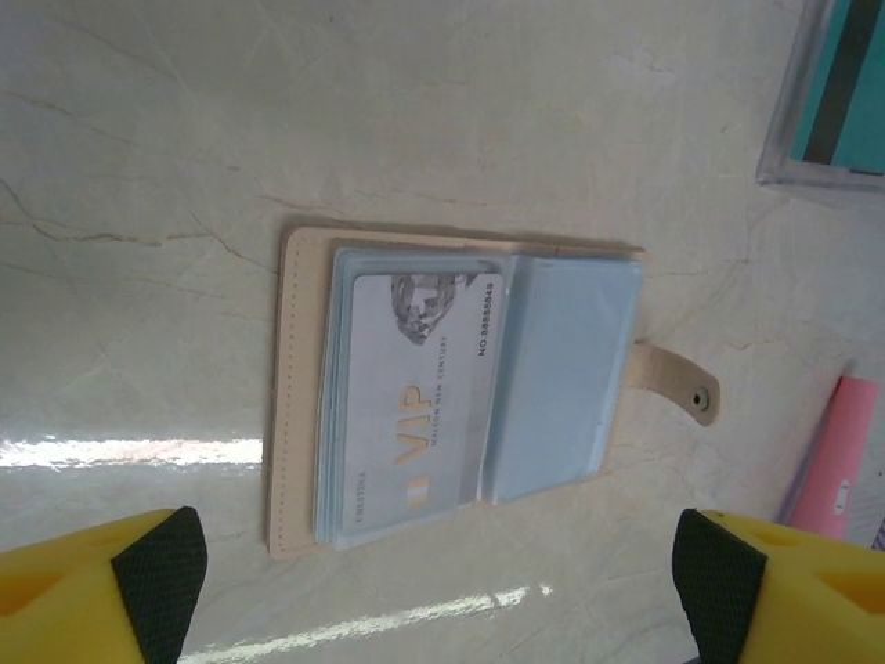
(1) I need to know whether the pale credit card at (x=415, y=415) is less than 2.1 inches from the hand's fingertips. Return a boolean.
Solution: false
